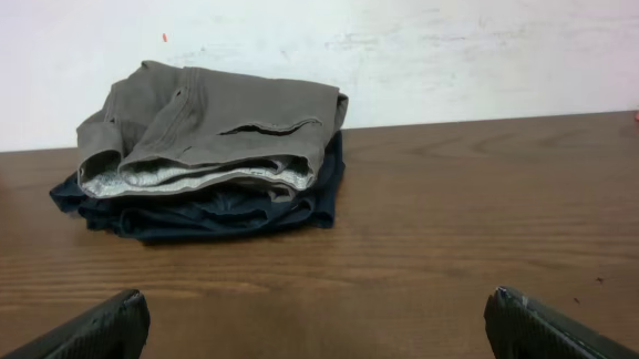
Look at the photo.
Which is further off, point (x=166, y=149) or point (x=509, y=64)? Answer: Point (x=509, y=64).
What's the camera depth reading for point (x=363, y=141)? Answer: Roughly 58.1 cm.
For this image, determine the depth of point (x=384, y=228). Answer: Roughly 38.9 cm.
